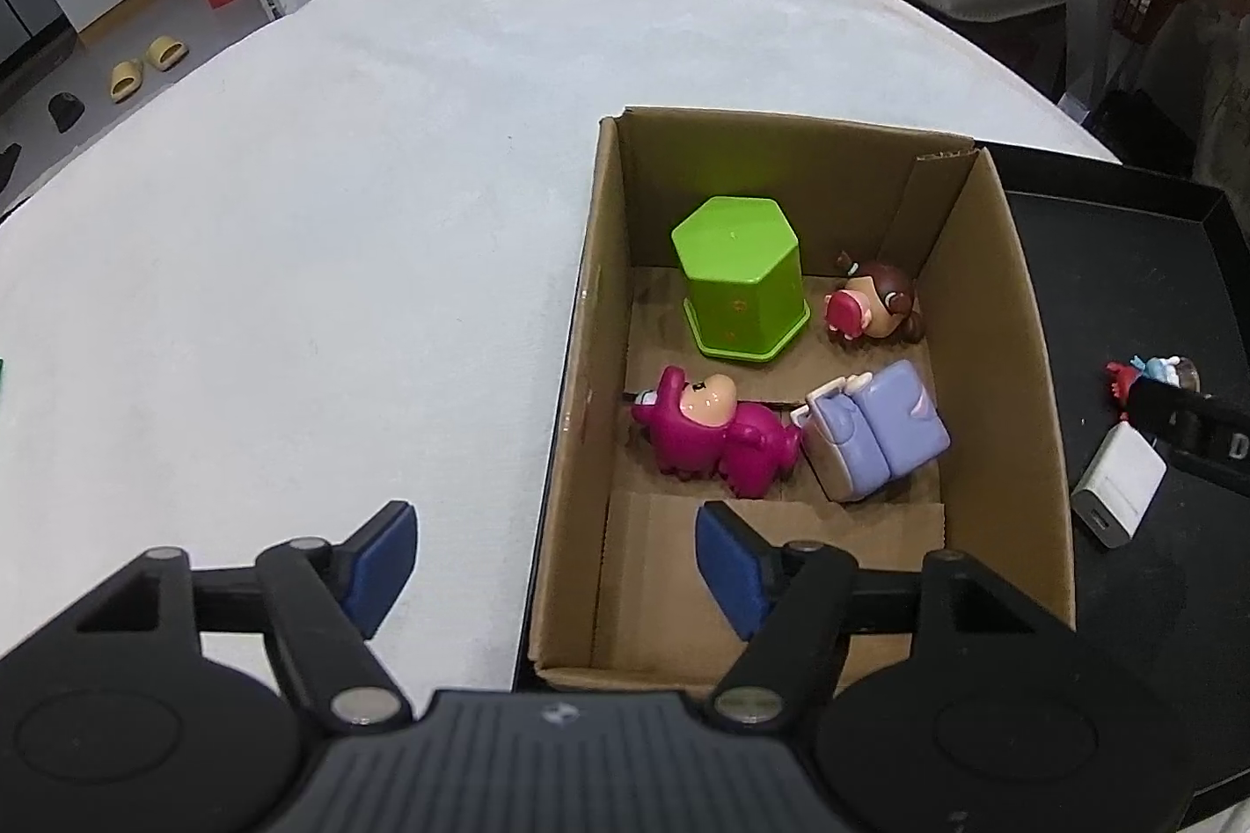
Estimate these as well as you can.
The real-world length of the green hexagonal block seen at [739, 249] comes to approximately seven centimetres.
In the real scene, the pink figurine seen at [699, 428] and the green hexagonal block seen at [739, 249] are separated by seven centimetres, point to point.
